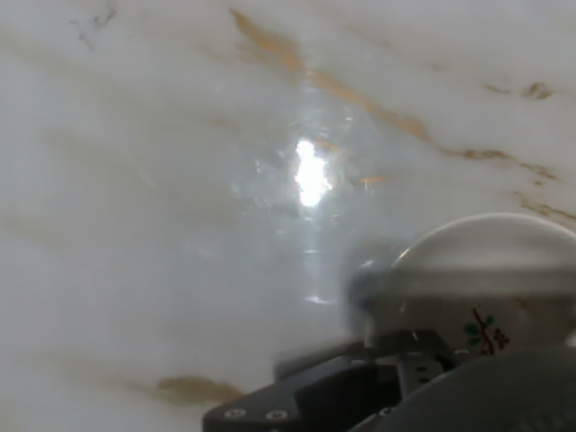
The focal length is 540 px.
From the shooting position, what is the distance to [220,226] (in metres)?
0.229

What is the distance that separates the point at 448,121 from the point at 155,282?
139 millimetres

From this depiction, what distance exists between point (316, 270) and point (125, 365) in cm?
8.8

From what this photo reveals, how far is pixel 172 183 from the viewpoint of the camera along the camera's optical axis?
0.759ft

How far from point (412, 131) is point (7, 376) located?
0.197 m

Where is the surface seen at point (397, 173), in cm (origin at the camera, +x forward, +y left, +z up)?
(22.3, -4.6, 1.8)

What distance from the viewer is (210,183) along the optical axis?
23.0 cm

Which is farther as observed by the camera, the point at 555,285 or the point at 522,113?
the point at 522,113

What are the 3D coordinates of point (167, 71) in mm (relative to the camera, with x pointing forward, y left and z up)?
(232, 50, 61)

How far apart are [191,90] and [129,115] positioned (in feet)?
0.093

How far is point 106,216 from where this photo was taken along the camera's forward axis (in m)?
0.234

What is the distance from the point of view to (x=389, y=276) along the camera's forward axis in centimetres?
22.2

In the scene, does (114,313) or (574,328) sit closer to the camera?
(574,328)

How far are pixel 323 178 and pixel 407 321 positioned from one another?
0.068 metres

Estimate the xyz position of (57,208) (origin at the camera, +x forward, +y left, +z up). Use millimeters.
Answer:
(236, 96, 3)

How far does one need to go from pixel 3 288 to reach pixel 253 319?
0.106m

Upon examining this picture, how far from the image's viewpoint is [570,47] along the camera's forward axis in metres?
0.218

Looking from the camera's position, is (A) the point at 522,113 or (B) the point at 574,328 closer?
(B) the point at 574,328

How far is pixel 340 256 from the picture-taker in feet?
0.736

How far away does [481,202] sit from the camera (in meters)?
0.220

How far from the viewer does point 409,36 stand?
0.733 feet
